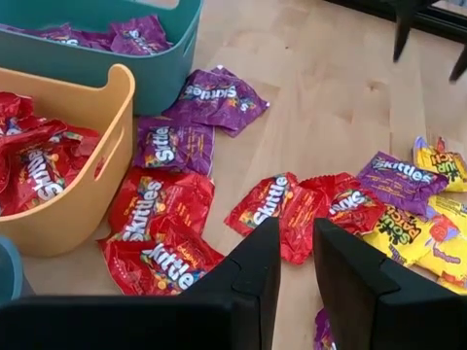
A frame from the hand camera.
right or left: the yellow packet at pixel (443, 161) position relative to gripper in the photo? right
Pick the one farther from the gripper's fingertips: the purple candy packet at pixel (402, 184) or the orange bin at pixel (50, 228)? purple candy packet
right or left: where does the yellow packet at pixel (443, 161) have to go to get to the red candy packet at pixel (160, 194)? left
